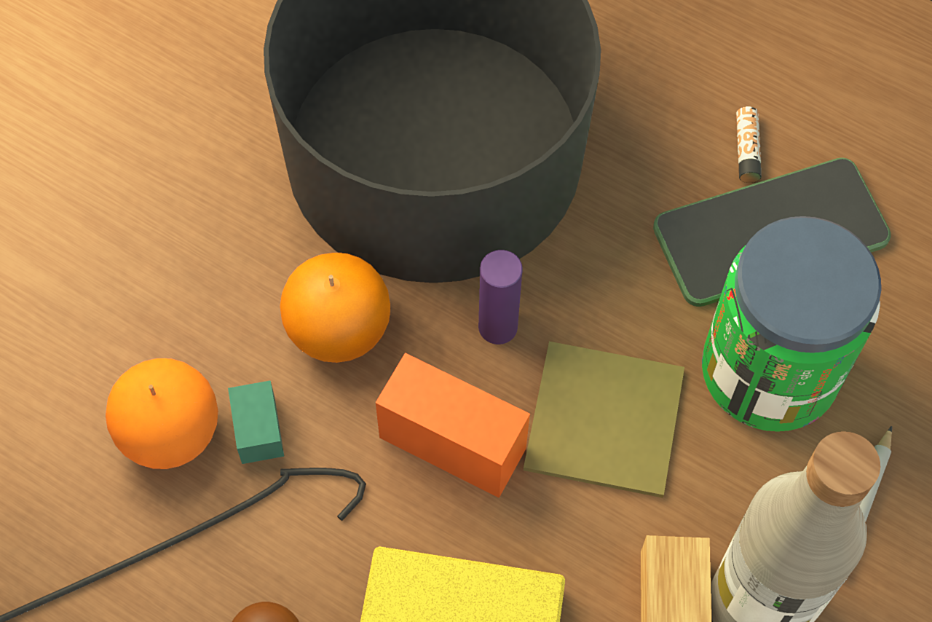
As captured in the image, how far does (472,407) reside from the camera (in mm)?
934

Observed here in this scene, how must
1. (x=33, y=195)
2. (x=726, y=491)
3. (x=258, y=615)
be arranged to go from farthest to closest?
(x=33, y=195)
(x=726, y=491)
(x=258, y=615)

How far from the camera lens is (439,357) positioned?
1008 mm

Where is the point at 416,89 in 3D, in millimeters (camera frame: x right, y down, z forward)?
(-33, -148, 1088)

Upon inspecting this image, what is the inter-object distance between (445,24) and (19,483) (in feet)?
1.346

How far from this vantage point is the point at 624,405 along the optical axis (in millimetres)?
989

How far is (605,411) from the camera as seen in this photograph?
3.240 feet

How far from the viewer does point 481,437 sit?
3.038 ft

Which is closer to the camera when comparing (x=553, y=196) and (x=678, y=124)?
(x=553, y=196)

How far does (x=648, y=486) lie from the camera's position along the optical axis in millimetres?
967

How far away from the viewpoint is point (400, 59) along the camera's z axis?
1099 millimetres

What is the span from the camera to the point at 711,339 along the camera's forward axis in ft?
3.157

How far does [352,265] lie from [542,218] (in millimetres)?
125

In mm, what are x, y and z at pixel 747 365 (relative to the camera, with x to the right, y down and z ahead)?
(159, 31, 922)

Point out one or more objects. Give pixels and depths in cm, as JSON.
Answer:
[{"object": "block", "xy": [255, 422], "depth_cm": 96.1}, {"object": "tile", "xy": [604, 419], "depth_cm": 98.5}]

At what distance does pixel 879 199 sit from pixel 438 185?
286mm

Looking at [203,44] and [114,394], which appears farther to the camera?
[203,44]

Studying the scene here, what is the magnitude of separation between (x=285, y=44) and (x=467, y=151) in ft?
0.456
